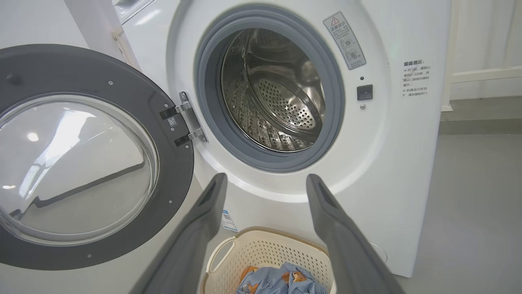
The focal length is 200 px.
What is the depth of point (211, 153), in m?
0.54
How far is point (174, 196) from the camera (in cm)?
50.0
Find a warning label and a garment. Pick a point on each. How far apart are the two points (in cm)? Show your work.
Warning label: at (336, 23), depth ~ 26.7 cm
Garment: at (288, 280), depth ~ 45.8 cm
Difference in the image plane ~ 47.8 cm
Depth difference = 45.8 - 26.7 = 19.1 cm
Straight-line distance = sqrt(difference in the image plane**2 + depth difference**2) = sqrt(47.8**2 + 19.1**2) = 51.5 cm
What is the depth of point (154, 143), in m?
0.44
